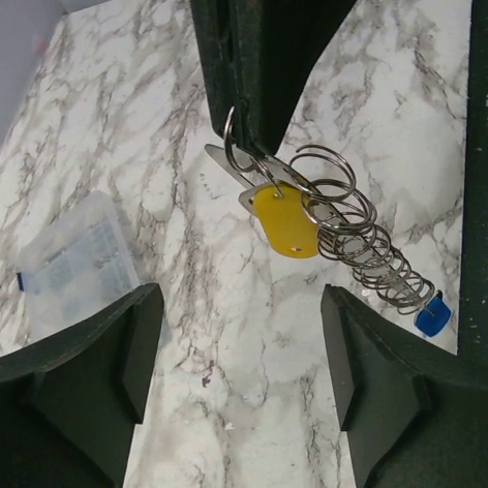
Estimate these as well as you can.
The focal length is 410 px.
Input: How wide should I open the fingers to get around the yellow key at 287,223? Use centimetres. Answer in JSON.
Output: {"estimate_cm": 1.7}
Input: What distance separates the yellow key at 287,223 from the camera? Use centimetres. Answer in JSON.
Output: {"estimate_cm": 14.4}
